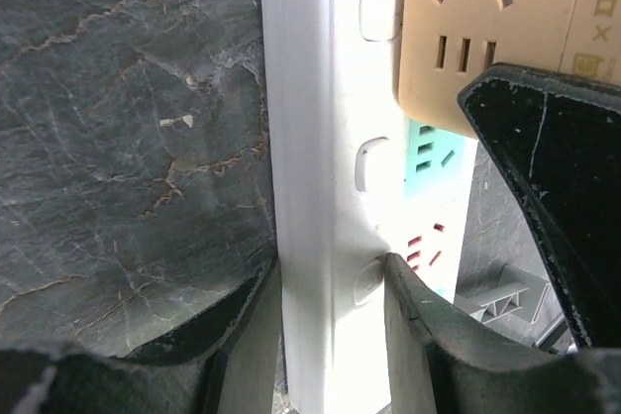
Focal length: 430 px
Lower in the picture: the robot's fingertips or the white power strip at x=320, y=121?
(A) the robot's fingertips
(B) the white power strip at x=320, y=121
A

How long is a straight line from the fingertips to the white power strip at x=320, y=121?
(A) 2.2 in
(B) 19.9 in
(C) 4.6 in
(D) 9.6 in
A

